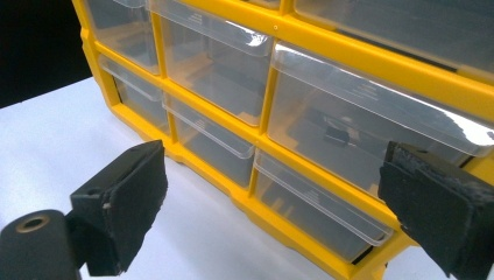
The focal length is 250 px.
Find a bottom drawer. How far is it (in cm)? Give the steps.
Pixel: (338, 223)
Opposite edges: (258, 178), (371, 246)
Size in pixels = sqrt((371 - 258)^2 + (246 - 178)^2) = 132 px
True size: about 11.0 cm
Distance from the camera = focal length * true size / size in pixels = 250 * 11.0 / 132 = 20.8 cm
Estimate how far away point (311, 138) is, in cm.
18.0
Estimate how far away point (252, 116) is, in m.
0.206
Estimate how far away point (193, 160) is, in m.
0.307
